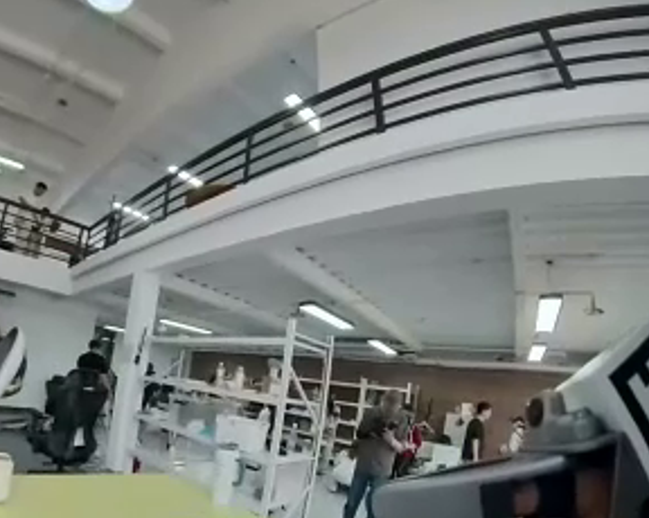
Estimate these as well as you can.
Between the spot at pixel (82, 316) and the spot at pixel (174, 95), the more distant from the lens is the spot at pixel (82, 316).
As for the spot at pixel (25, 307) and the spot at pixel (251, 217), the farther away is the spot at pixel (25, 307).
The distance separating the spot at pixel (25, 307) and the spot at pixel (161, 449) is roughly 14 feet.
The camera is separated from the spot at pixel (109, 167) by 19 feet.
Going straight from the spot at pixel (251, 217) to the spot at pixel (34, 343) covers 17 feet.
